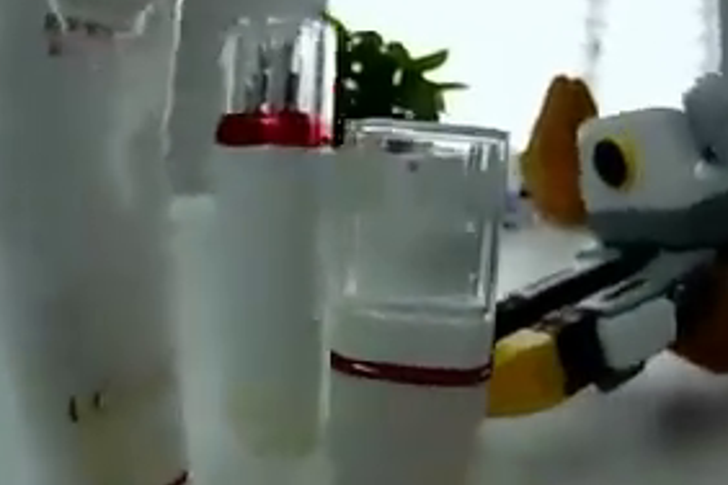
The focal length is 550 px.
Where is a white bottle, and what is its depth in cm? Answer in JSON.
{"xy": [416, 187], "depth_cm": 8.9}
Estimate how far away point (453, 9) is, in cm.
218.1
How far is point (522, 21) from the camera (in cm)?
212.0
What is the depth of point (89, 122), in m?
0.09
